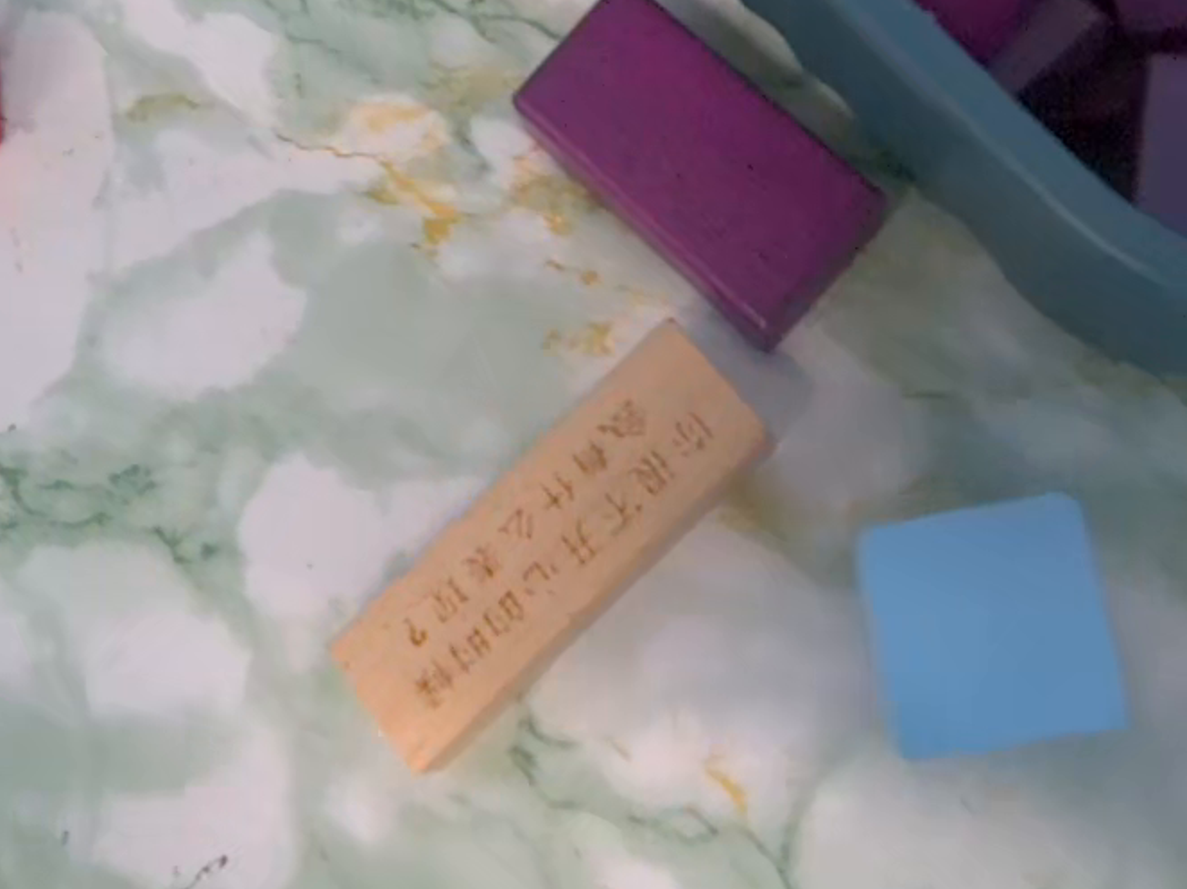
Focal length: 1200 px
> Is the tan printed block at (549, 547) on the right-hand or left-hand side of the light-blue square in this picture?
Left
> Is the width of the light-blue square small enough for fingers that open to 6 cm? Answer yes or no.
Yes
